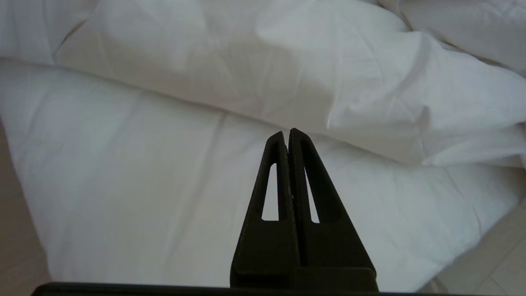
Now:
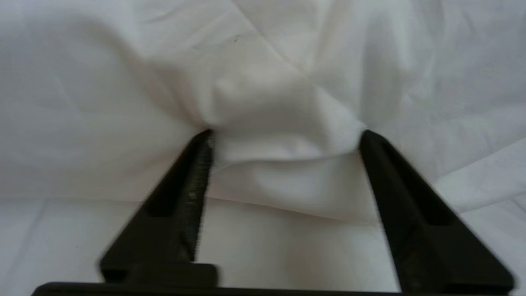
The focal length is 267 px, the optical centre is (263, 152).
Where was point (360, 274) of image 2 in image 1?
[381, 186]
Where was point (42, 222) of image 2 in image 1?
[232, 130]
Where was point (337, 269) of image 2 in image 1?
[372, 182]
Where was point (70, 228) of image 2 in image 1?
[248, 136]
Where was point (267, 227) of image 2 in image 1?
[345, 159]
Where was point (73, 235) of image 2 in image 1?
[250, 140]
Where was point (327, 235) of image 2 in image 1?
[370, 168]
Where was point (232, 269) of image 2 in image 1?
[329, 172]
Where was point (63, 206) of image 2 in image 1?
[243, 125]
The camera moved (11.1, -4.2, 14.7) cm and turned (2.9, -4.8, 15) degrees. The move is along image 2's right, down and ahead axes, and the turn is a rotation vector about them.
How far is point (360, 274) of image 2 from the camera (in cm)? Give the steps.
Match in image 1: (381, 186)
Lens distortion: small
Corrected for the turn = (381, 186) rotated by (-2.9, 4.8, -15) degrees = (416, 165)
Shift in y = 165 − 274 = -109 px
Pixels from centre = 165 − 152 = 13 px
Depth = (focal length × move down − pixels from centre × move ahead) / shift = (267 × (-4.2) − 13 × 14.7) / (-109) = (-1121.4 − 191.1) / (-109) = -1312.5 / (-109) = 12.0 cm
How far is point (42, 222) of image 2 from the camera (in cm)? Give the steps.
Match in image 1: (232, 130)
Lens distortion: small
Corrected for the turn = (232, 130) rotated by (-2.9, 4.8, -15) degrees = (251, 149)
Shift in x = 251 − 42 = 209 px
Pixels from centre = 251 − 263 = -12 px
Depth = (focal length × move right − pixels from centre × move ahead) / shift = (267 × 11.1 − (-12) × 14.7) / 209 = (2963.7 − (-176.4)) / 209 = 3140.1 / 209 = 15.0 cm
